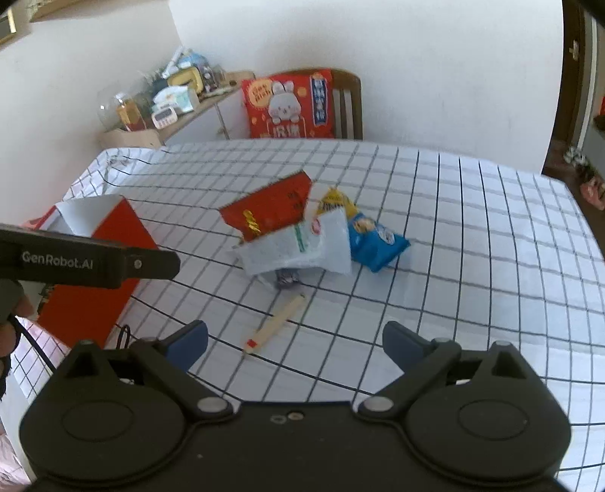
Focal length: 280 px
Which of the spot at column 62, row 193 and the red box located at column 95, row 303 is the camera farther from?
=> The spot at column 62, row 193
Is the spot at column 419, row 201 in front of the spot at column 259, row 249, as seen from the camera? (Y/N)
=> N
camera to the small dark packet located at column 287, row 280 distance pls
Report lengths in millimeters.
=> Approximately 305 mm
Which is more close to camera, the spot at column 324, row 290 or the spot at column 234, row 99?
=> The spot at column 324, row 290
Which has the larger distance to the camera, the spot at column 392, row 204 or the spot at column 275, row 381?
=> The spot at column 392, row 204
